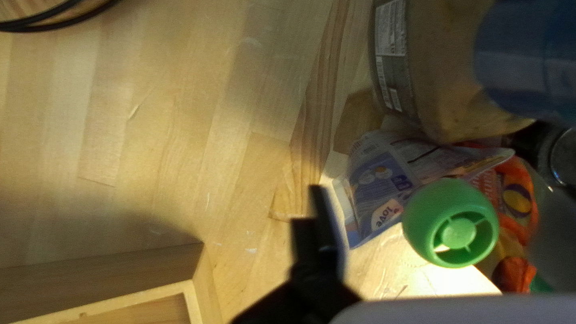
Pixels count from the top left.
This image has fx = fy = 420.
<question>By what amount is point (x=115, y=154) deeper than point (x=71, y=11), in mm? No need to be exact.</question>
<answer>~43 mm.</answer>
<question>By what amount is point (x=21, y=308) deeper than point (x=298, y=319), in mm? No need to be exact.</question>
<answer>~148 mm.</answer>
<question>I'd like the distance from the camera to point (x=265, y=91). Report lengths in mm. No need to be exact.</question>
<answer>~287 mm.</answer>
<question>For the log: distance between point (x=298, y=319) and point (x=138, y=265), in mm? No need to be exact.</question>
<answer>~219 mm.</answer>
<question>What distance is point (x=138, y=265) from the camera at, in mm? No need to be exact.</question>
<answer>~288 mm.</answer>
